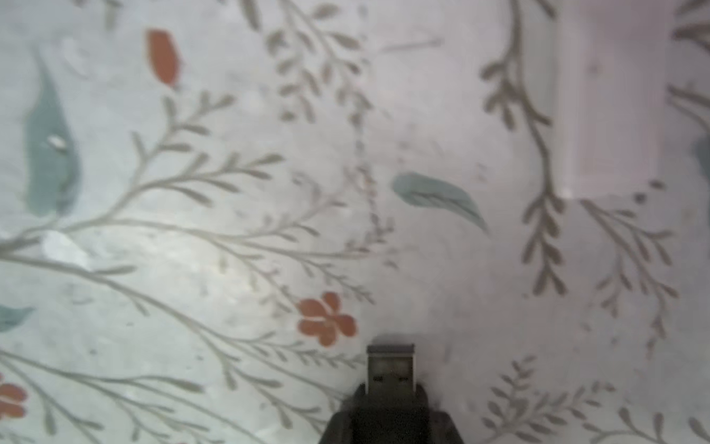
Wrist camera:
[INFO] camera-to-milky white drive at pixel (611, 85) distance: 6.3 centimeters
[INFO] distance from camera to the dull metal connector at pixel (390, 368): 8.7 centimeters
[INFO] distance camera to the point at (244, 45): 7.4 centimeters
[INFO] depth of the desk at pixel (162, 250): 8.7 centimeters
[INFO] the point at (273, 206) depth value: 8.2 centimeters
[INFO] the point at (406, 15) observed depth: 7.0 centimeters
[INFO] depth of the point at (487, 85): 7.2 centimeters
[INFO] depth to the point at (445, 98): 7.3 centimeters
